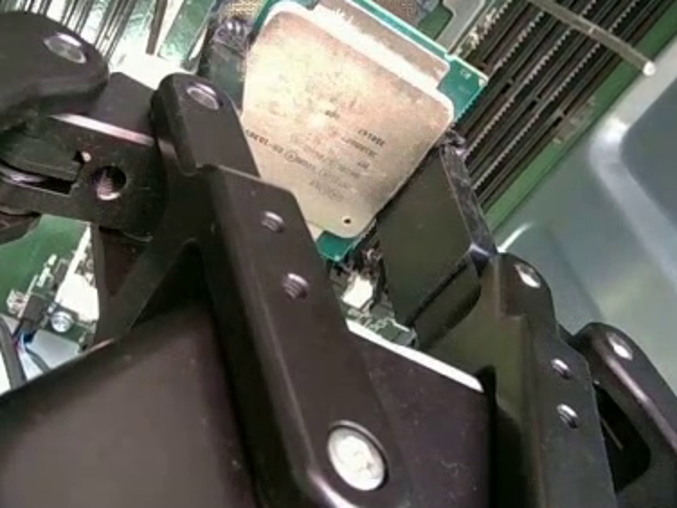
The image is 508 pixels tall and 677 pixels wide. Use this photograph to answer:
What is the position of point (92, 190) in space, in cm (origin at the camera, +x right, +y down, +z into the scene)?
(-3.9, -1.0, 11.2)

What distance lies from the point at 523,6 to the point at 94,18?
0.117 metres

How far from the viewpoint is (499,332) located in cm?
11.4

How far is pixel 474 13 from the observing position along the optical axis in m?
0.202

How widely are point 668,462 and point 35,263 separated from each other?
0.666ft

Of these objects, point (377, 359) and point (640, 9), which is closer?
point (377, 359)

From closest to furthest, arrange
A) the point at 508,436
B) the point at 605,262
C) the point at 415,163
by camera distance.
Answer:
1. the point at 508,436
2. the point at 415,163
3. the point at 605,262

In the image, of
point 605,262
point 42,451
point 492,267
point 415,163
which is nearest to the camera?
point 42,451

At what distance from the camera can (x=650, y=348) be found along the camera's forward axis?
17.5 cm

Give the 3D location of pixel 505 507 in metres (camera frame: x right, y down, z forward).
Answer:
(0.019, 0.029, 0.083)

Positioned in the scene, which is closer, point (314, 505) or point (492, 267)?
point (314, 505)

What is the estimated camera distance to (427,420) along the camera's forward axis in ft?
0.295

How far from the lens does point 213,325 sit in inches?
3.28

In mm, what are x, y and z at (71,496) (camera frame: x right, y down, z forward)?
(-22, 20, 57)

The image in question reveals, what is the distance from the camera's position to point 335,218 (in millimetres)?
165

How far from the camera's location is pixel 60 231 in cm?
23.3

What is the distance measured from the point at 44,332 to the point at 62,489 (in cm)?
22.3

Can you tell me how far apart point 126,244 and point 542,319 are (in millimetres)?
71

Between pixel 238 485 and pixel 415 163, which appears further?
pixel 415 163

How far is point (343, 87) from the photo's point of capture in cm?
14.6

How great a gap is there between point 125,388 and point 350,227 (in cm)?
10.3

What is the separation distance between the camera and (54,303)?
0.250 meters

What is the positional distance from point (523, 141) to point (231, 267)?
162 millimetres
